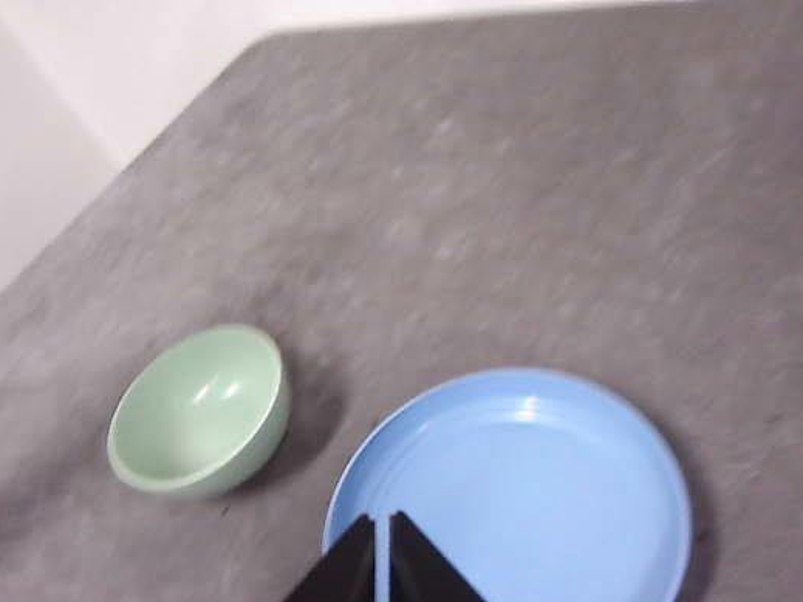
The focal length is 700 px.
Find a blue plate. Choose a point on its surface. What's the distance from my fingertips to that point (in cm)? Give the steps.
Where the fingertips would meet: pixel (384, 536), depth ~ 12.3 cm
Blue plate: pixel (546, 488), depth ~ 40.5 cm
Ahead = object depth - fingertip depth = 40.5 - 12.3 = 28.2 cm
Right of the fingertips ~ 9.6 cm
Down from the fingertips ~ 4.0 cm
Total distance = sqrt(ahead**2 + right**2 + down**2) = sqrt(28.2**2 + 9.6**2 + 4.0**2) = 30.1 cm
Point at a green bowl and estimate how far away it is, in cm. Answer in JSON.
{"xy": [200, 421], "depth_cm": 54.2}
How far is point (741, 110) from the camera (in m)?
0.54
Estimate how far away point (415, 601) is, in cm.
9.1
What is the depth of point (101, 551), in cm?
50.3
